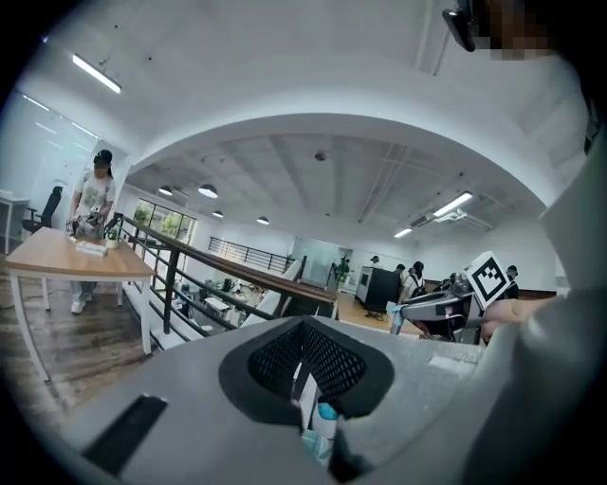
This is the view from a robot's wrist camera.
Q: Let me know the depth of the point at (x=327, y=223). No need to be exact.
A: Around 665 centimeters.
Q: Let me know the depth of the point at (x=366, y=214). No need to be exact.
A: Around 517 centimeters.
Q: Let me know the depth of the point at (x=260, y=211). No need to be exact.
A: Around 732 centimeters.
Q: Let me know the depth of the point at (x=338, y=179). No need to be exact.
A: Around 380 centimeters.
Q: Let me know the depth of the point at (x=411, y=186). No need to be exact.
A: Around 301 centimeters.
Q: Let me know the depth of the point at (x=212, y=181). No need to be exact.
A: Around 514 centimeters.
